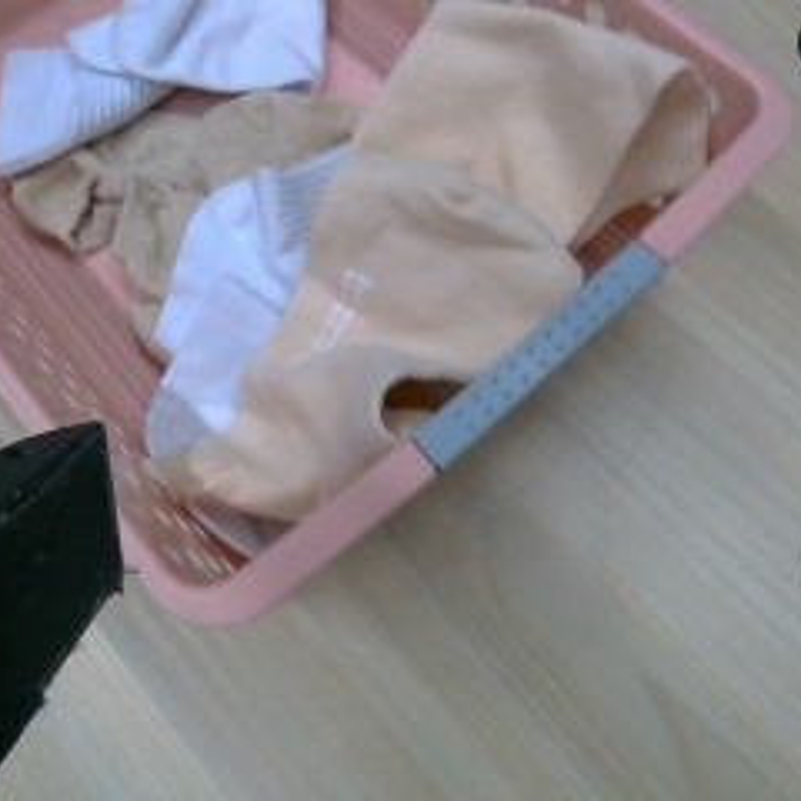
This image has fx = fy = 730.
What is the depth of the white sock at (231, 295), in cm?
25.0
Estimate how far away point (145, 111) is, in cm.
29.6
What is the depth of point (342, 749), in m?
0.22
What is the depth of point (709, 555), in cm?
23.9
